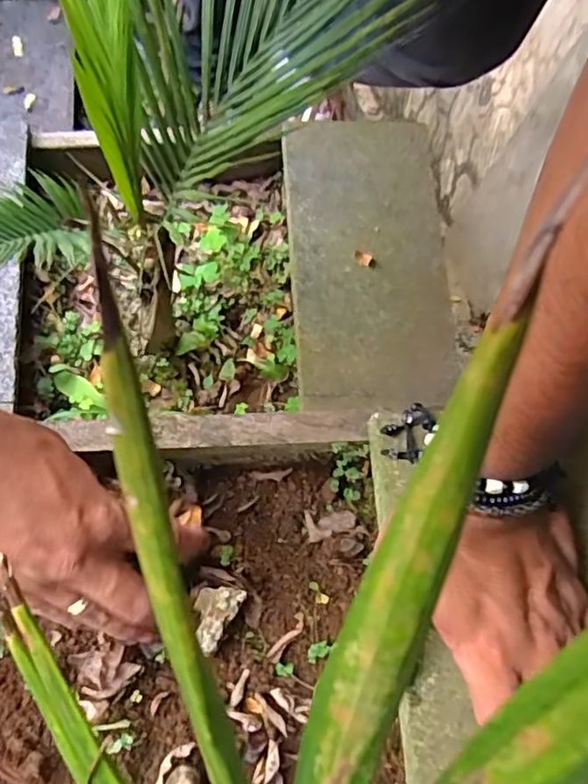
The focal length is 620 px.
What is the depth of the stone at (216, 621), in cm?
37.8
